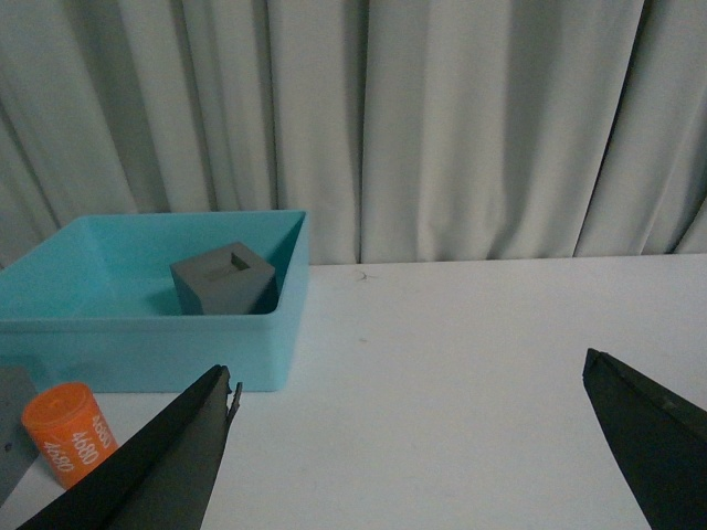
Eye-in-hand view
To reach the orange cylinder, the recessed cube near (x=227, y=281) would have to move horizontally in the image, toward the left.
In image terms, the vertical direction the orange cylinder must move to reach the recessed cube near (x=227, y=281) is up.
versus the orange cylinder, the recessed cube near (x=227, y=281) in camera depth: farther
